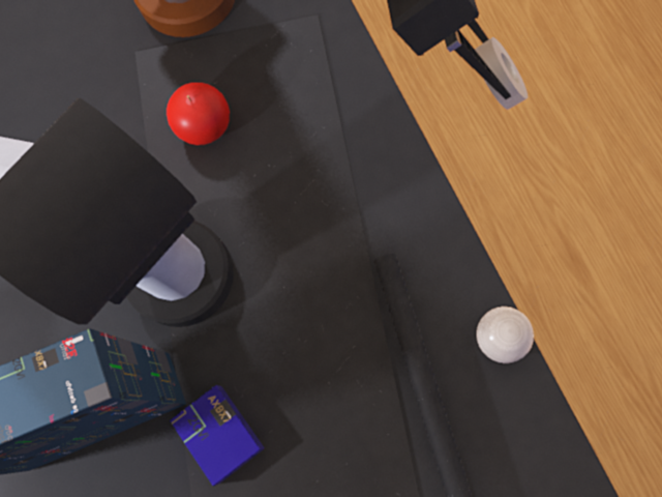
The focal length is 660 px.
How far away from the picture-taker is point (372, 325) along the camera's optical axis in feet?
2.349

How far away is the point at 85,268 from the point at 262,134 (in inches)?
17.93

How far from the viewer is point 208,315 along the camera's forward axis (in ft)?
2.364

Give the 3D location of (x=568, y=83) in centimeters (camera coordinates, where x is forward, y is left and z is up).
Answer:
(177.3, -64.0, 44.4)

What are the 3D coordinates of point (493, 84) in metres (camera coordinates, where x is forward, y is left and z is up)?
(0.563, -0.139, 0.140)

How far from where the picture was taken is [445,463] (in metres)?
0.652

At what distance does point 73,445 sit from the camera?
26.24 inches

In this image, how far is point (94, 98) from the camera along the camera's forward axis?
81.4cm

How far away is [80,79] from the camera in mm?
822

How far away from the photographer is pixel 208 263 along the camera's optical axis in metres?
0.711

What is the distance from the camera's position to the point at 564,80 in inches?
69.92

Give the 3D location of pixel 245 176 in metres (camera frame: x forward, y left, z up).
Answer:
(0.771, 0.098, 0.083)

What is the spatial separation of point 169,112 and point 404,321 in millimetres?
346

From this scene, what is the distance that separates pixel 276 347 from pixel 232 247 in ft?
0.405

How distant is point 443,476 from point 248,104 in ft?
1.542

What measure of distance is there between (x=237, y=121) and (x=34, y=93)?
25.6cm

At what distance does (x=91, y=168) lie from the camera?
13.65 inches

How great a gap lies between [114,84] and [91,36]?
7.5cm
